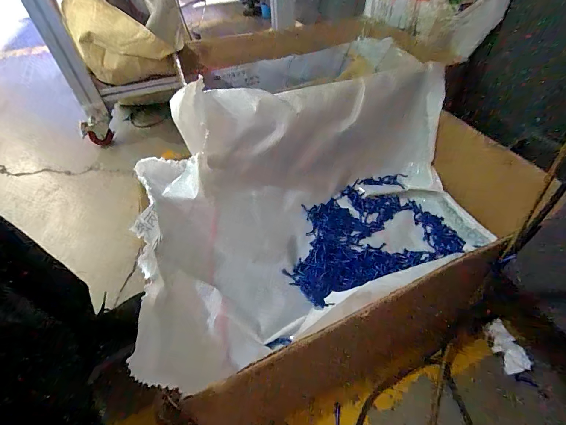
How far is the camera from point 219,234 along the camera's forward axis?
561mm

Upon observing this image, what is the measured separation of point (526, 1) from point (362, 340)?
726 mm

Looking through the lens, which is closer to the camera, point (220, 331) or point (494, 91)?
point (220, 331)

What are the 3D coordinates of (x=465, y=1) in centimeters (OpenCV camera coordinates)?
(44.6, -51.5, 68.9)

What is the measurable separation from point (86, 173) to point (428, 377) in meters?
1.055

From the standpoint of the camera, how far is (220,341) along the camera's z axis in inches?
15.91

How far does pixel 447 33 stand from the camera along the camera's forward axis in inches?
29.31

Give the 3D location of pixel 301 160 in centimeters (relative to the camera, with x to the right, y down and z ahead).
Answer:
(4.5, -12.2, 67.2)

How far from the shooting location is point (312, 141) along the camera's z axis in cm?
64.8

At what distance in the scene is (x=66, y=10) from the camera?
0.717 metres

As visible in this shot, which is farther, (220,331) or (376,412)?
(376,412)

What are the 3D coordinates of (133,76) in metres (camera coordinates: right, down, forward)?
(-0.434, -0.396, 0.841)

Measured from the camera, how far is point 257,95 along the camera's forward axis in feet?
1.903

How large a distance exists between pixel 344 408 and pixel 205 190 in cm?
43.3

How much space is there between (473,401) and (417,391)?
0.088 metres

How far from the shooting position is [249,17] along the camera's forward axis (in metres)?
2.122

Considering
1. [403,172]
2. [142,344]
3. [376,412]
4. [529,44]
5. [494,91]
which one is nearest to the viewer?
[142,344]

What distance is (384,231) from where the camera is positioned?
2.208 feet

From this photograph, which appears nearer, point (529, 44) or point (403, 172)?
point (529, 44)

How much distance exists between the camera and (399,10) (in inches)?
31.84

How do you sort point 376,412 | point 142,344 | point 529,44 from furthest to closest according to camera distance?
point 529,44 > point 376,412 > point 142,344

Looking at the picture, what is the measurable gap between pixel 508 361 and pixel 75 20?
1.176 m

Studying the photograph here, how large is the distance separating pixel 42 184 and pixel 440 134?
1121 millimetres
